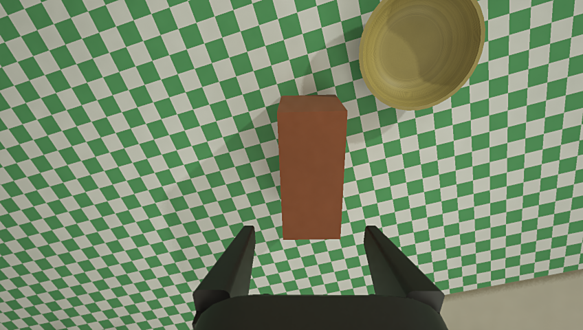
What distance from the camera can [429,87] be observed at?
0.756ft

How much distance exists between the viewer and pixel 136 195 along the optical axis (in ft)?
0.947

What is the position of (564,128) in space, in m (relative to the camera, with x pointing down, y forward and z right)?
(-0.033, 0.254, 0.247)

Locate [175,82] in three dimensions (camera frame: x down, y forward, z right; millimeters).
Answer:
(-71, 242, -100)

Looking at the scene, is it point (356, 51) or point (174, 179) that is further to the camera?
point (174, 179)

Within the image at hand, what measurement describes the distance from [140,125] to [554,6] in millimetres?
354

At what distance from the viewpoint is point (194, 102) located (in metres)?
0.249

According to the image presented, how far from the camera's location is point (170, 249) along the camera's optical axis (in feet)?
1.039

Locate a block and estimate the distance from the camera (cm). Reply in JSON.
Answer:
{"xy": [311, 165], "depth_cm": 20.4}

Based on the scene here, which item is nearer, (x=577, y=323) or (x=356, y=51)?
(x=356, y=51)

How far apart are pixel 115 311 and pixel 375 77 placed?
41.2 cm

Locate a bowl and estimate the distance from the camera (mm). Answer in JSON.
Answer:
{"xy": [421, 50], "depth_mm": 226}

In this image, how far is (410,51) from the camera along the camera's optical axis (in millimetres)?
226

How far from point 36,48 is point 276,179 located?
23.0 cm

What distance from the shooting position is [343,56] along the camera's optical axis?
23.2cm

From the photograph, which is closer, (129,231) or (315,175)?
(315,175)

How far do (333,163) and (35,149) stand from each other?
28.4 centimetres

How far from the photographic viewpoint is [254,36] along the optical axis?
22.7 cm

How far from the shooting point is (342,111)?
18.7 centimetres
